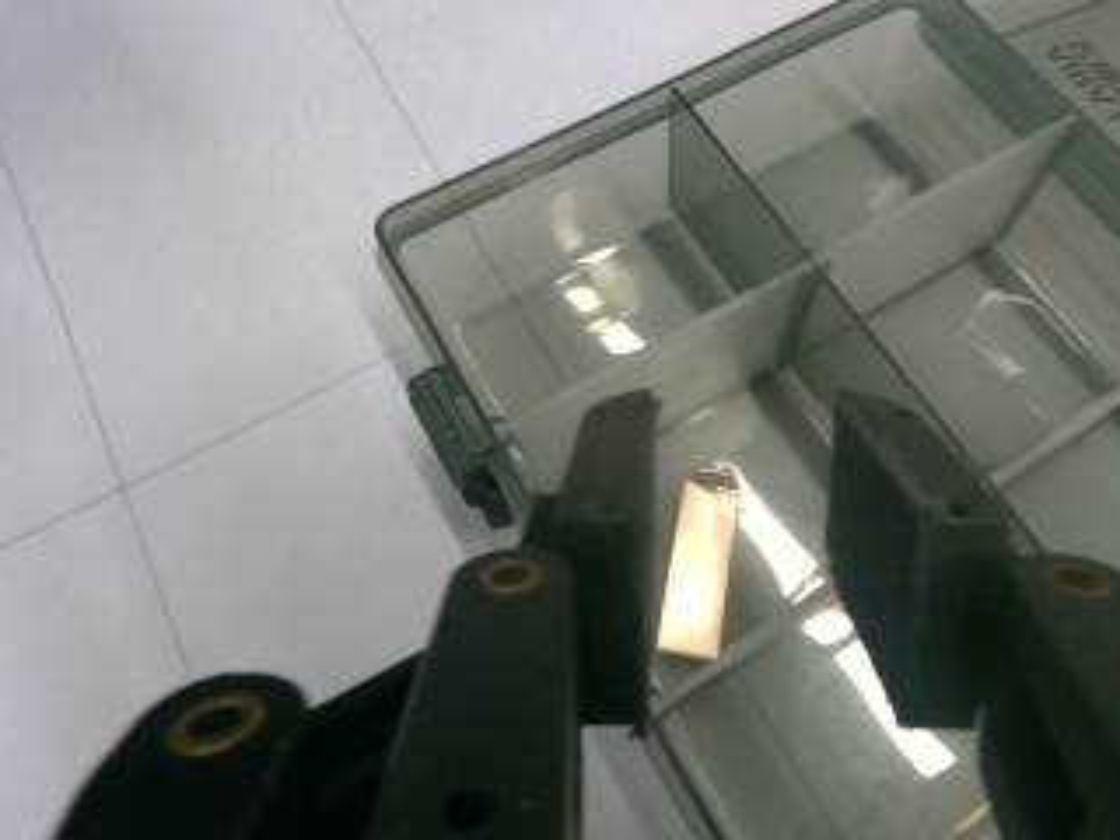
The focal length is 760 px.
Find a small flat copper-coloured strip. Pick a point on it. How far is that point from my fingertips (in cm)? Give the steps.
Where the fingertips would meet: pixel (734, 463), depth ≈ 11.2 cm
Small flat copper-coloured strip: pixel (698, 568), depth ≈ 14.9 cm
Ahead = object depth - fingertip depth = 14.9 - 11.2 = 3.7 cm
Right of the fingertips ≈ -0.4 cm
Down from the fingertips ≈ 2.3 cm
Straight-line distance = √(ahead² + right² + down²) = √(3.7² + (-0.4)² + 2.3²) = 4.4 cm
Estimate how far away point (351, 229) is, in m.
0.185
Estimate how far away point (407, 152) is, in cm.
19.4
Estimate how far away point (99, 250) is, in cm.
18.2
